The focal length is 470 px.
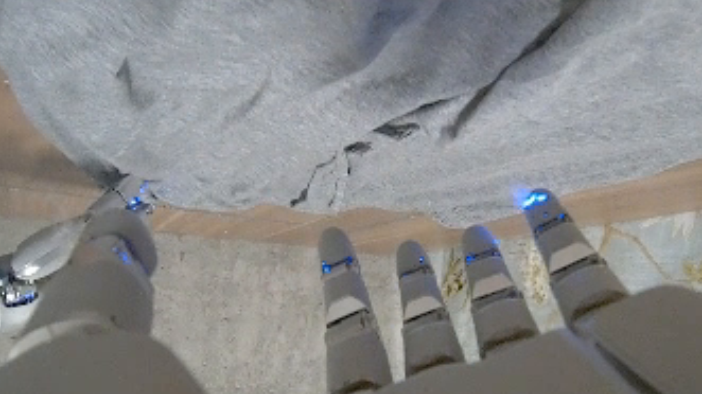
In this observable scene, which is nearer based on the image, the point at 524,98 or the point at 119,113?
the point at 524,98

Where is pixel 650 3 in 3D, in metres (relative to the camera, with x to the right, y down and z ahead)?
(0.107, -0.063, 0.171)

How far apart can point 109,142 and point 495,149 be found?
0.830ft

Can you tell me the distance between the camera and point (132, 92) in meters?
0.270

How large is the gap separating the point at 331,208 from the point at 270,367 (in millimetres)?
500

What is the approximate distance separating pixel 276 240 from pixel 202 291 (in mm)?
159

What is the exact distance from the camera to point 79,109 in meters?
0.275

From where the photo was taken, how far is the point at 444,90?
0.249 meters

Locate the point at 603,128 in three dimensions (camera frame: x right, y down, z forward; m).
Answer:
(0.165, -0.040, 0.303)

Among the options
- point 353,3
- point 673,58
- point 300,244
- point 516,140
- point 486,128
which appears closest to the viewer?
point 353,3

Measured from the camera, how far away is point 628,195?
50.9cm

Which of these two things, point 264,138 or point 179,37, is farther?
point 264,138

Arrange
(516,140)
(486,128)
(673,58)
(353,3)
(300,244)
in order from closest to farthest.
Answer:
(353,3), (673,58), (486,128), (516,140), (300,244)

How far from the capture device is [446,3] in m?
0.194

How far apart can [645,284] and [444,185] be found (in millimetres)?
370

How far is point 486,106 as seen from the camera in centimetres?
24.8

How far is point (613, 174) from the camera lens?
389 mm

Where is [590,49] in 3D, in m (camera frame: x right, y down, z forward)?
(0.102, -0.056, 0.203)

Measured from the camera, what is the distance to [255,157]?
1.200 feet

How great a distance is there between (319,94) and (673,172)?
1.142 ft

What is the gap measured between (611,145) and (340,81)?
0.207m

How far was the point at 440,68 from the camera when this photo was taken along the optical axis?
0.235 meters

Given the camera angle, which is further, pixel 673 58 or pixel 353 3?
pixel 673 58
